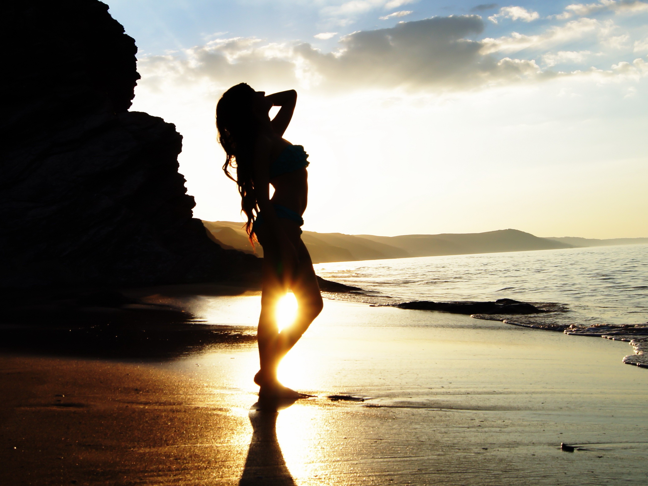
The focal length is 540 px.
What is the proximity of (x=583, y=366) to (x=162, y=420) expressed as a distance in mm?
3882

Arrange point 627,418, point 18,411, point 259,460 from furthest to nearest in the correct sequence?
point 627,418
point 18,411
point 259,460

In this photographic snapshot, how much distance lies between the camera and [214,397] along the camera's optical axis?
308 centimetres

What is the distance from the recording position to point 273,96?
3385 millimetres

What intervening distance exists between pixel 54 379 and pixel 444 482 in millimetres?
2501

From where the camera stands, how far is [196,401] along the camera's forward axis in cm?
294

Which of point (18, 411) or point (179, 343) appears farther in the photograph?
point (179, 343)

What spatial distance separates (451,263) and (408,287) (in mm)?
40026

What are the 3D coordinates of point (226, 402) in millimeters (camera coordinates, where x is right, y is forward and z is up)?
(-546, 2982, -888)

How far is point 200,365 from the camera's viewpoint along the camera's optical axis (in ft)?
13.8

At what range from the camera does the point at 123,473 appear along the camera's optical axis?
6.03 feet

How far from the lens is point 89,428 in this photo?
2297mm

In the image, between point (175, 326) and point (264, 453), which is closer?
point (264, 453)

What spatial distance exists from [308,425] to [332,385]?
1055 millimetres

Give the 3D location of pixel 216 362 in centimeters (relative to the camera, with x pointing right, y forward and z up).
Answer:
(-88, 437, -98)

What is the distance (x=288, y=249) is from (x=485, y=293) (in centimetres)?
1610

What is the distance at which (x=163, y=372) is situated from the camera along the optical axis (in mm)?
3838

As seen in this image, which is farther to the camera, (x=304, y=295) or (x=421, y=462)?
(x=304, y=295)

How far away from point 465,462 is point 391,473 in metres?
0.34

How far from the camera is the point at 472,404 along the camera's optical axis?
324 cm

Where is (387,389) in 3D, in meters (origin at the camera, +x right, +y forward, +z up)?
(0.40, 3.57, -0.95)

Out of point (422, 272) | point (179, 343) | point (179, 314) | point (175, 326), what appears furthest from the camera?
point (422, 272)

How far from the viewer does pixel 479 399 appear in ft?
11.1
